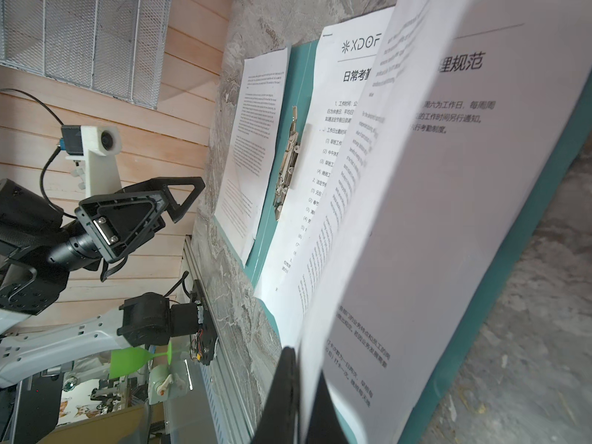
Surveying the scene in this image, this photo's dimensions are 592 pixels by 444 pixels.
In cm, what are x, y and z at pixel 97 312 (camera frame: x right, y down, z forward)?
(-60.5, 25.7, 74.8)

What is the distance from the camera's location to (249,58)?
0.457m

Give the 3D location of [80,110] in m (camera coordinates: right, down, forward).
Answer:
(-0.508, -0.246, 0.571)

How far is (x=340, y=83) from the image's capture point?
0.238m

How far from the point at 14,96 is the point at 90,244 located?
1.611 ft

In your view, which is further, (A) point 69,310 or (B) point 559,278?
(A) point 69,310

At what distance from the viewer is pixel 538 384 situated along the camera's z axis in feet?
0.385

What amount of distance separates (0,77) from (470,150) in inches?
32.30

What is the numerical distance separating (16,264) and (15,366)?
23.4 centimetres

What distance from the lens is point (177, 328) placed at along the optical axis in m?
0.502

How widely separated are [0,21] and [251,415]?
30.71 inches

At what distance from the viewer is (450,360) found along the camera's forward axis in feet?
0.478

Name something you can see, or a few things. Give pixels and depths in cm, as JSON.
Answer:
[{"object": "heading", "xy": [464, 62], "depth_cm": 14.9}, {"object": "teal folder", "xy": [302, 76], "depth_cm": 30.1}]

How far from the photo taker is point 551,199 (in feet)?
0.385

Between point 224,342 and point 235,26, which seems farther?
point 235,26

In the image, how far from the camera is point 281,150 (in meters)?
0.329

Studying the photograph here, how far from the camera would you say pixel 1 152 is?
1.741 ft

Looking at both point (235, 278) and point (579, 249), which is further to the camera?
point (235, 278)
